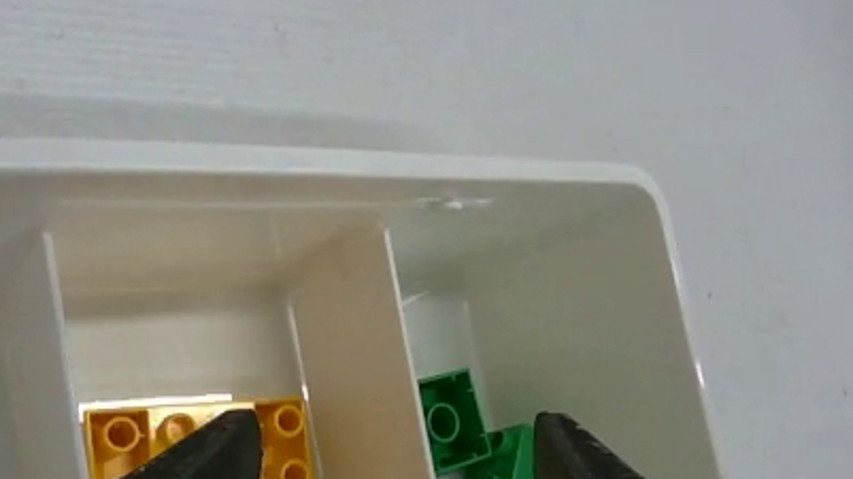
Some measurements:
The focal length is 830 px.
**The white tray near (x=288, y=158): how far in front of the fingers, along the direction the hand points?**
6.6 centimetres.

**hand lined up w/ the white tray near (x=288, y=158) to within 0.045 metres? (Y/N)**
Y.

